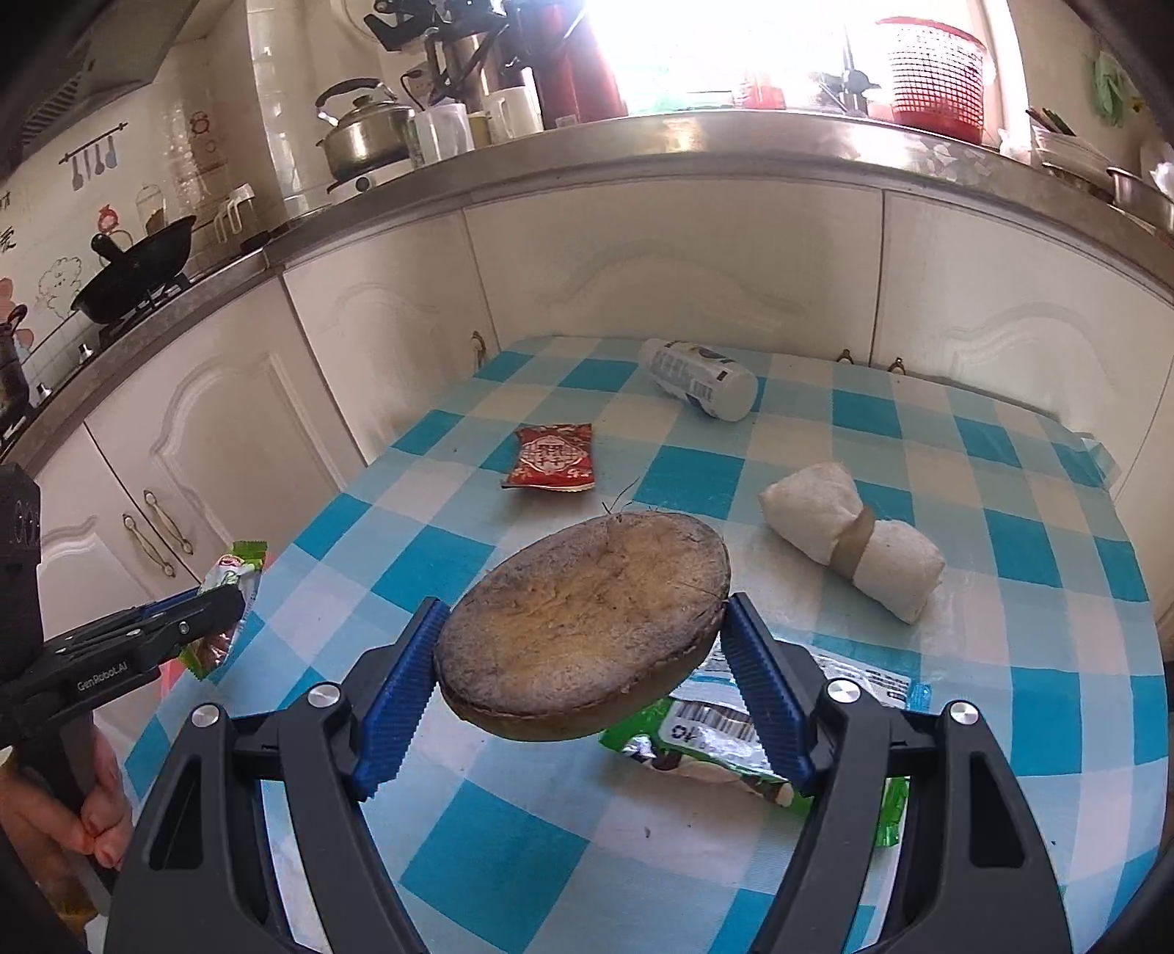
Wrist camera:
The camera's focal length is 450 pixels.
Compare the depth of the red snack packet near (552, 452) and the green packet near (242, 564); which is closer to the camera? The green packet.
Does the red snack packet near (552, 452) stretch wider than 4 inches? No.
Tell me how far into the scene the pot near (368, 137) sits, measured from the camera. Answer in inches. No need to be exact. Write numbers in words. Twenty-three inches.
